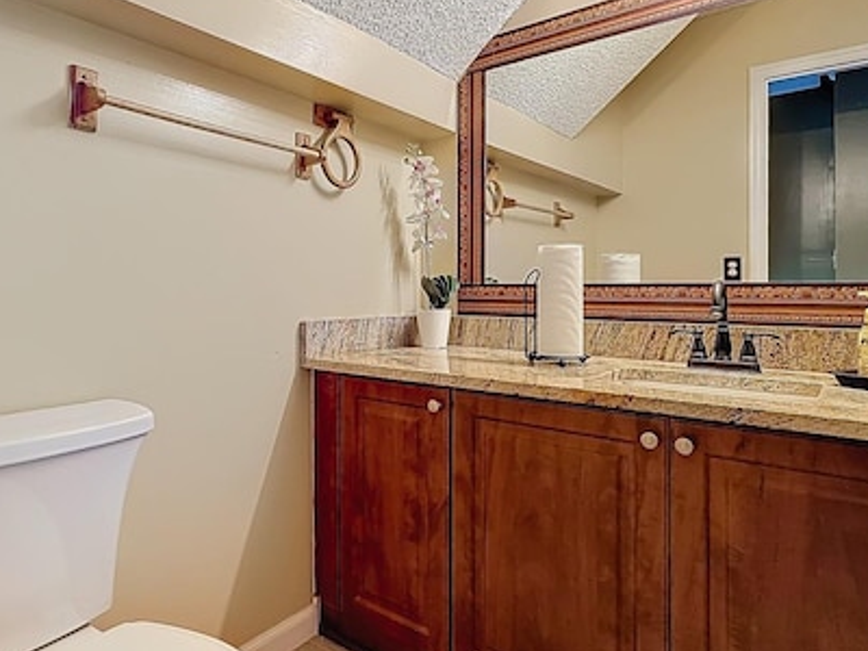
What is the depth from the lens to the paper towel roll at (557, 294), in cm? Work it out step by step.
Edge pixels: (560, 243), (559, 359)
True size parallel to the image plane ≈ 31.4 cm
Size in the image = √((560 - 559)² + (359 - 243)²) = 116 px
Focal length ≈ 620 px
Depth = focal length · true size / size in the image = 620 · 31.4 / 116 = 167.8 cm
